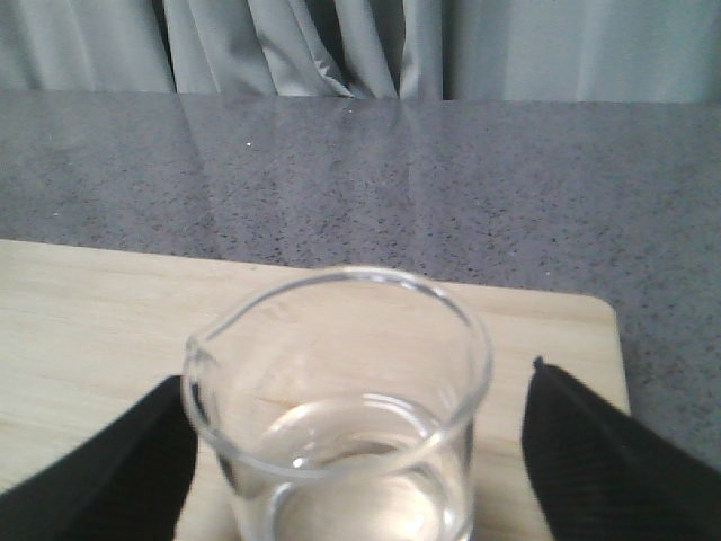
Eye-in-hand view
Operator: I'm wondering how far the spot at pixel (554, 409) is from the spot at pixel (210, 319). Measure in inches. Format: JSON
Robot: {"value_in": 5.3}
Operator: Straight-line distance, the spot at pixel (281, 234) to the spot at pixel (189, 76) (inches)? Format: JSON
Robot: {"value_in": 14.2}
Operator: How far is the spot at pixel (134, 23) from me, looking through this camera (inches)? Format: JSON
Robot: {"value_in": 22.3}
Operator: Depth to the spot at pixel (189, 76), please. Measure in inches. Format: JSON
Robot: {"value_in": 22.7}
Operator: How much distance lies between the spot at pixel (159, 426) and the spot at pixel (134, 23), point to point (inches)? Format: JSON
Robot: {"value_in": 22.8}
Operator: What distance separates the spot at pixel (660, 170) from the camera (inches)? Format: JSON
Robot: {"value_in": 13.0}
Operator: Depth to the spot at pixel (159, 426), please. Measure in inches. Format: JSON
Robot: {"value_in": 3.6}
